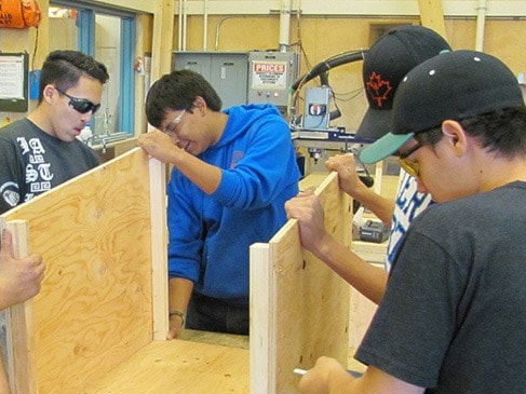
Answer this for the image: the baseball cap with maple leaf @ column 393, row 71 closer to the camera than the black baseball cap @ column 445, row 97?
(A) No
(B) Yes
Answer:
A
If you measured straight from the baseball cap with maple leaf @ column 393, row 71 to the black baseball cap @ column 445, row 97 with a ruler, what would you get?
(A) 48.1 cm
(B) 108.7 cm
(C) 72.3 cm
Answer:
A
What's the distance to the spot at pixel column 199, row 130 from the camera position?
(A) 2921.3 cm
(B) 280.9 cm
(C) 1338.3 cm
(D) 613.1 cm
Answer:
B
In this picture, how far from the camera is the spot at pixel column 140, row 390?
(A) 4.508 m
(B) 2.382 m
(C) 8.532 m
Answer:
B
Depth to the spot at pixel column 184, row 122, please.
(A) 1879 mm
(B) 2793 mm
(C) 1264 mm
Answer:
B
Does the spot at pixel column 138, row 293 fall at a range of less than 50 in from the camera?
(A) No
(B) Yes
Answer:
A
